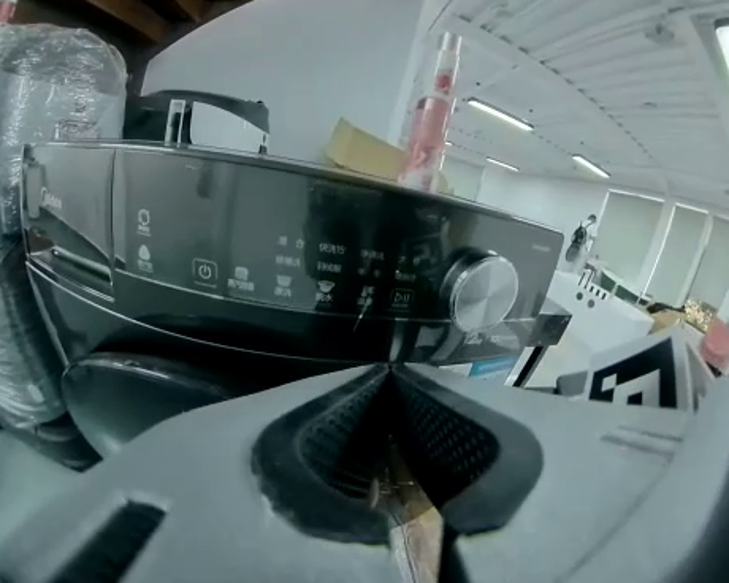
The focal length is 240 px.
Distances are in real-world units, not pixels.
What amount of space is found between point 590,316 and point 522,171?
4.32 meters

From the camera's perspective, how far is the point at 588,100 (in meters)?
1.54

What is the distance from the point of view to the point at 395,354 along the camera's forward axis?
19.7 centimetres

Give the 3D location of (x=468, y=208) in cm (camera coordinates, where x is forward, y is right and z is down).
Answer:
(15.3, 7.4, -5.8)

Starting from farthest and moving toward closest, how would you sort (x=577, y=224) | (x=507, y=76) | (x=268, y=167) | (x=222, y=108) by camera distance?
1. (x=577, y=224)
2. (x=507, y=76)
3. (x=222, y=108)
4. (x=268, y=167)

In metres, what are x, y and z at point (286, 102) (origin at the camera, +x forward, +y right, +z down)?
(1.143, -0.504, -1.111)

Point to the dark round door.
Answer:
(143, 385)

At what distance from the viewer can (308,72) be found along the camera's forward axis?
1061 mm

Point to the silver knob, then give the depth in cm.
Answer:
[482, 290], 16.7 cm

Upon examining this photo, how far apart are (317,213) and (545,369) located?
262.4 centimetres

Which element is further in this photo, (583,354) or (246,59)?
(583,354)

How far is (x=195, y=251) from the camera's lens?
0.474 ft

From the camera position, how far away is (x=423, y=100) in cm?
22.4

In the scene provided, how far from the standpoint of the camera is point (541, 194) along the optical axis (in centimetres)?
465.4

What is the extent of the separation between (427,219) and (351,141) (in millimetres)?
878

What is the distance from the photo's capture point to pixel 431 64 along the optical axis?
20.3 centimetres

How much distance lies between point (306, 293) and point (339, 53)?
1.66 m

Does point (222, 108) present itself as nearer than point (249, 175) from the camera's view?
No

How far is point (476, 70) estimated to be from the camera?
1.96m
